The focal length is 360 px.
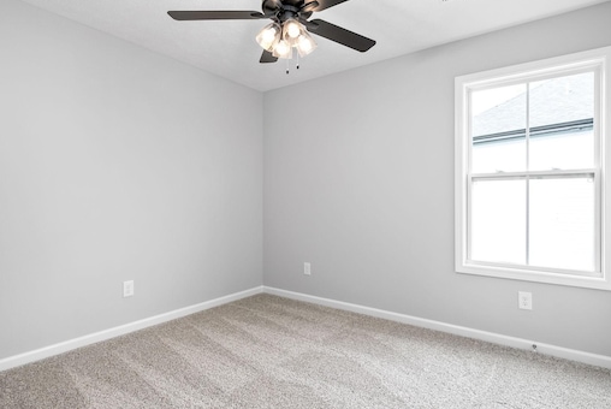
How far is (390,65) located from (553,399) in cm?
285

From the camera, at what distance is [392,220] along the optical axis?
3.39 metres

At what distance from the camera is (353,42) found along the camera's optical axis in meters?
2.16

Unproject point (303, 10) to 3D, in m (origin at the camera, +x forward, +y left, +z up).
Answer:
(1.91, 0.01, 1.03)

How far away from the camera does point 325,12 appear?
8.52ft

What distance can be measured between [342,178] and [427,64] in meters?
1.34

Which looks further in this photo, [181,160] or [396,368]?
[181,160]

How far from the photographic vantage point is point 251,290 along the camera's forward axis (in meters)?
4.28

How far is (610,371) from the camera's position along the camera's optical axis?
2332 mm

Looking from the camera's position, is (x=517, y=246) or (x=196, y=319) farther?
(x=196, y=319)

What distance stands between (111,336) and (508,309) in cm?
319

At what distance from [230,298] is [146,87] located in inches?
90.1

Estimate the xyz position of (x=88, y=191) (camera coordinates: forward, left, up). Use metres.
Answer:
(2.88, 1.69, 0.10)

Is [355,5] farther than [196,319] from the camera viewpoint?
No

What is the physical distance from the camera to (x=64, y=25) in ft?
8.94

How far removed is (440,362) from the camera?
8.26 feet

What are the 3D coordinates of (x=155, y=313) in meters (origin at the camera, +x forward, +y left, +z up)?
(3.34, 1.36, -0.99)

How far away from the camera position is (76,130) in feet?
9.21

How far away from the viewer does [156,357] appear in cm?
264

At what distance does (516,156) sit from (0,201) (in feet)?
12.2

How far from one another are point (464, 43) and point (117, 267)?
11.3 feet

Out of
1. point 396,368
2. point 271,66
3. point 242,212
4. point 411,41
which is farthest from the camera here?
point 242,212

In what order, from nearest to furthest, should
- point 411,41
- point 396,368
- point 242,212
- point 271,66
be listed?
point 396,368
point 411,41
point 271,66
point 242,212
